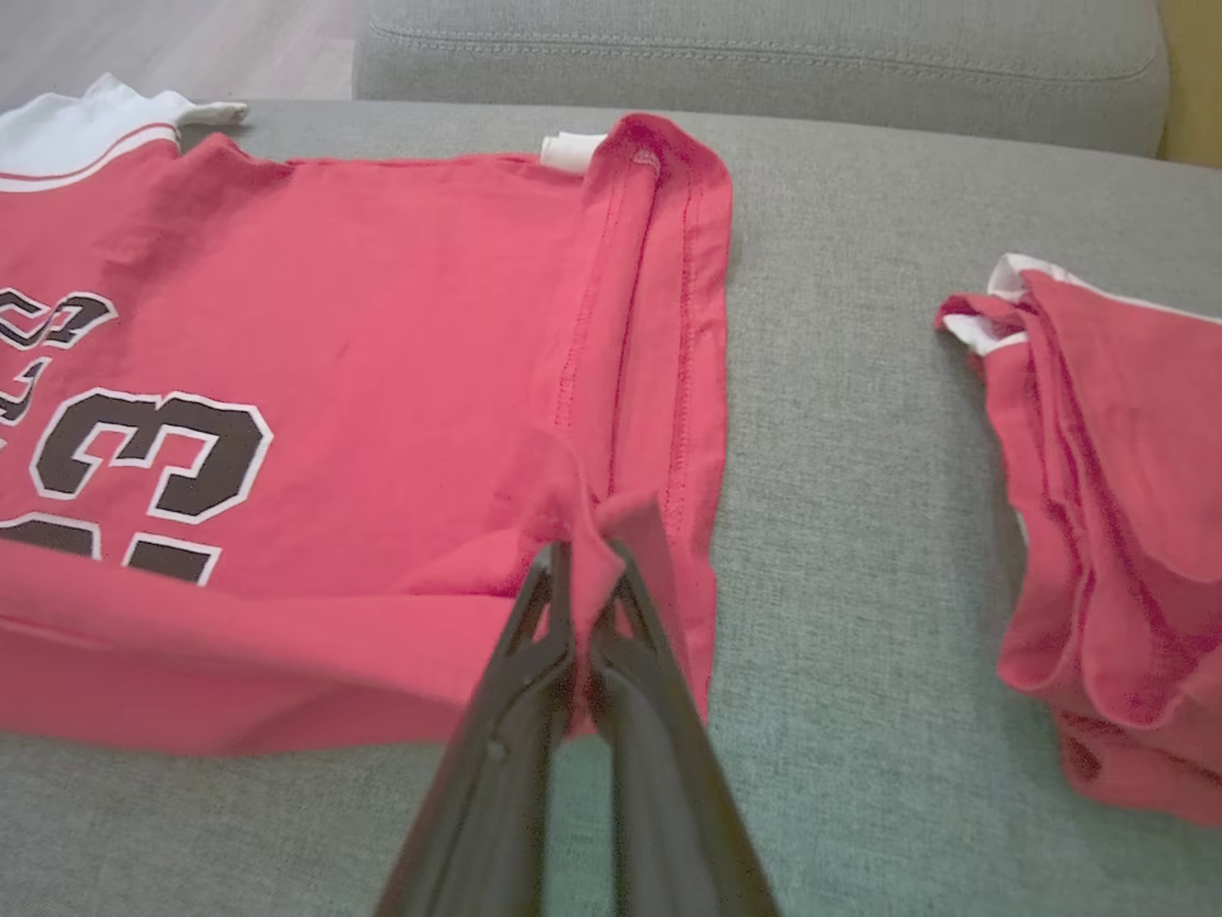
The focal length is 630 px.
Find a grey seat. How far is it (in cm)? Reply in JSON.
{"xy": [1039, 71], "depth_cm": 35.2}
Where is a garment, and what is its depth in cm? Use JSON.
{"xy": [264, 383], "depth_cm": 20.9}
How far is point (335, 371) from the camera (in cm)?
21.0
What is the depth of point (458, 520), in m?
0.182
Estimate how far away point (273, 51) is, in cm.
104.5
